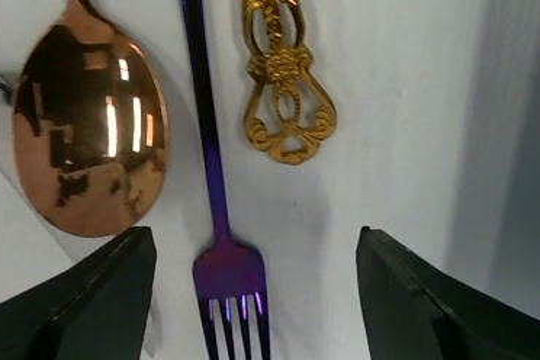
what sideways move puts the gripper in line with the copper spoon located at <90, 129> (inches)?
left 1.5

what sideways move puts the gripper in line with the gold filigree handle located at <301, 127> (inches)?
right 0.5

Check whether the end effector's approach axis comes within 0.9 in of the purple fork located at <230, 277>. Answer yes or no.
No.

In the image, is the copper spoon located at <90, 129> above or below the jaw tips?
Above.

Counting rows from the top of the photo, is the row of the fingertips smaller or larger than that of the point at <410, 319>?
Smaller.

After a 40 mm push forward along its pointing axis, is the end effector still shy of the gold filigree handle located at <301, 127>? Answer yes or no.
No.

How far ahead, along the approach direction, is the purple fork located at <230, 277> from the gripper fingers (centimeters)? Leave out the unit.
1.0

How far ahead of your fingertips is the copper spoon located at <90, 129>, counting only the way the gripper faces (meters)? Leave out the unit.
0.012

